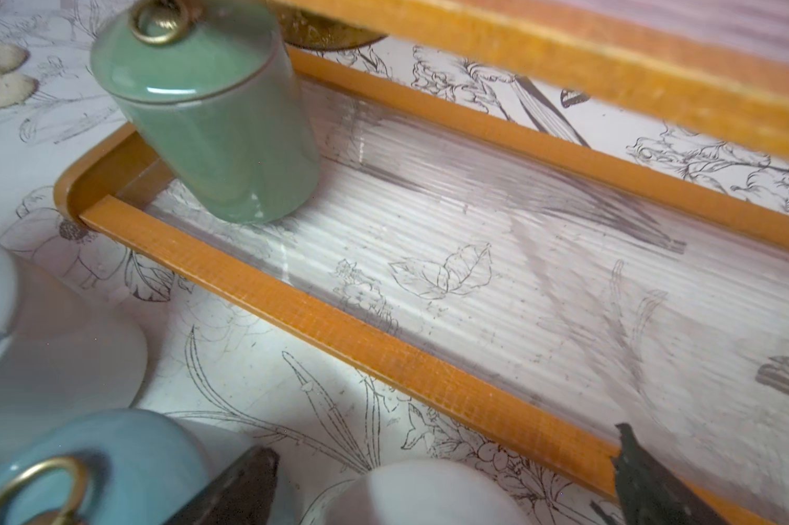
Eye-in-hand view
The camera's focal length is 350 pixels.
After a horizontal flip of the image, would the green canister at (190,63) sit on the right side of the white canister at (47,354)?
no
Should I advise someone starting from the white canister at (47,354) to search to the right in the image for the green canister at (190,63)?
yes
